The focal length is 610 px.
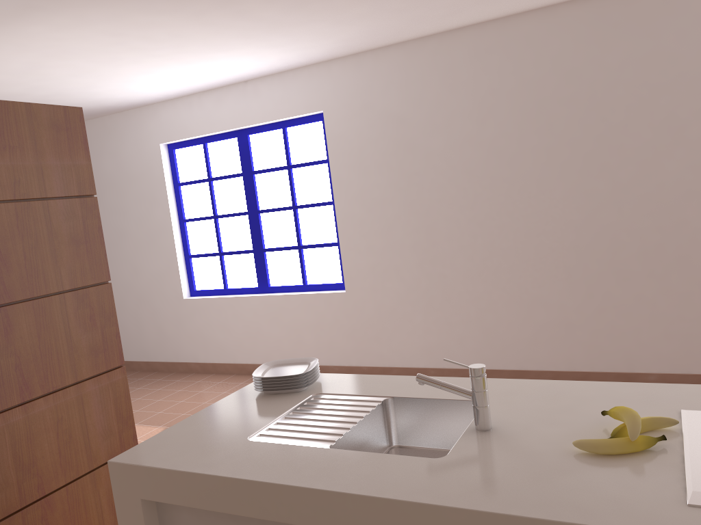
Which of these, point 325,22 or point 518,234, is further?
point 518,234

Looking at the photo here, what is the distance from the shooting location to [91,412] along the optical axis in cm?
268

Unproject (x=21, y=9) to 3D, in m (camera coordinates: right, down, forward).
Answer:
(-1.52, -1.17, 2.81)

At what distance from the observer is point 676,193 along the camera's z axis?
369 cm

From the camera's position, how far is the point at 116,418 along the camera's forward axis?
280cm

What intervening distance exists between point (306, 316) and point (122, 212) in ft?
7.20

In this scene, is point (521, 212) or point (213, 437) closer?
point (213, 437)

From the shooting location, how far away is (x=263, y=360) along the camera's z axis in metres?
5.33

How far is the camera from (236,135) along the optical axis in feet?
17.1

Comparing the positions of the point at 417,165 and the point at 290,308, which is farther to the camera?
the point at 290,308

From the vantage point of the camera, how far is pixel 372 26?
12.5 feet

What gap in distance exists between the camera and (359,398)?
78.5 inches

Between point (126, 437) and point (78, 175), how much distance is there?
123 centimetres

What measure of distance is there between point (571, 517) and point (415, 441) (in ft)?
2.72

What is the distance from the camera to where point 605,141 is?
383 cm

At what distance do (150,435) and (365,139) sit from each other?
2.62 metres

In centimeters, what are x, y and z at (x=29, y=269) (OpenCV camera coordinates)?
(-130, 3, 247)

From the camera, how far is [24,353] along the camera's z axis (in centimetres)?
242

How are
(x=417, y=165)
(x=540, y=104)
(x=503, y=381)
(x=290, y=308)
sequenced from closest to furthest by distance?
(x=503, y=381) < (x=540, y=104) < (x=417, y=165) < (x=290, y=308)

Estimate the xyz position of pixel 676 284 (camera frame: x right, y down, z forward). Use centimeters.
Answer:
(202, 14, 376)

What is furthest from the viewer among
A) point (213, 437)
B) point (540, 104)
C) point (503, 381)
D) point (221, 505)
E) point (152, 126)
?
point (152, 126)

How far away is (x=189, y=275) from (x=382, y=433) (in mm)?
4121

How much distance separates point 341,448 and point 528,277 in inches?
111
